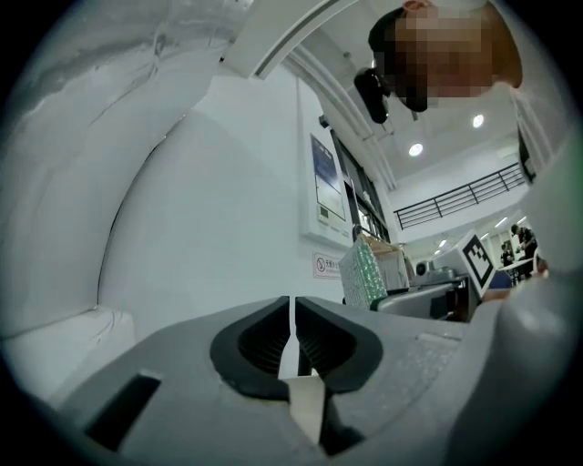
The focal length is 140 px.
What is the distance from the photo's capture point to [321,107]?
1.809 metres

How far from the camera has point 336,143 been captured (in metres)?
2.988

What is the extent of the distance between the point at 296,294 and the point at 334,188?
0.748 meters

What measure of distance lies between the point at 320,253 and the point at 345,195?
634 mm

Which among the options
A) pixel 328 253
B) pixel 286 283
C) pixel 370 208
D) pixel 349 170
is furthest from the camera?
pixel 349 170

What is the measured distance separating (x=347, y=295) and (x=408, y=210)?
633.5 cm

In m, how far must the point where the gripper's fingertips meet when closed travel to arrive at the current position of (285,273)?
0.382

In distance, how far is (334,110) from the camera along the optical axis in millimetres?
2793

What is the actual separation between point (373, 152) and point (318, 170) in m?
4.633

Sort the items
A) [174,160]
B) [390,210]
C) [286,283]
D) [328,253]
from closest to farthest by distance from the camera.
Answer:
[174,160]
[286,283]
[328,253]
[390,210]

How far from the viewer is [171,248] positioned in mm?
260

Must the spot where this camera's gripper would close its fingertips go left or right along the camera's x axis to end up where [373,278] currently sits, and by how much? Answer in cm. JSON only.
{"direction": "right", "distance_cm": 6.8}

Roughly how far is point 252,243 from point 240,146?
400mm

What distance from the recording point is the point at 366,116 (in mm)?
3266

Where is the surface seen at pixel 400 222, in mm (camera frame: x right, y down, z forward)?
(4306, -346, 4595)

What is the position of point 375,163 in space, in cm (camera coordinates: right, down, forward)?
(309.3, -248.9, 427.2)

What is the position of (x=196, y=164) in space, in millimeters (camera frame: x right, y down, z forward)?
(-292, -207, 351)

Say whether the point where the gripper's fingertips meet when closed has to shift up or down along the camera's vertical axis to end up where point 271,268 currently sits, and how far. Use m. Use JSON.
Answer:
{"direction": "down", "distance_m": 0.069}

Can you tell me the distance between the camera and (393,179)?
15.908 feet

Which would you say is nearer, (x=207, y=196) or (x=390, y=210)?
(x=207, y=196)

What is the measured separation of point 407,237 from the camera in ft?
13.987

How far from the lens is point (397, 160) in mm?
4373

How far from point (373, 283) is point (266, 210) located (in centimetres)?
44.3

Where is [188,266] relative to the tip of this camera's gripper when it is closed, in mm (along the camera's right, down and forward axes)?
(-252, 30, 167)

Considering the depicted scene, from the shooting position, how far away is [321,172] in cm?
84.6

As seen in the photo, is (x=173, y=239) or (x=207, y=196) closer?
(x=173, y=239)

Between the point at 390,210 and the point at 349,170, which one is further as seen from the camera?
the point at 390,210
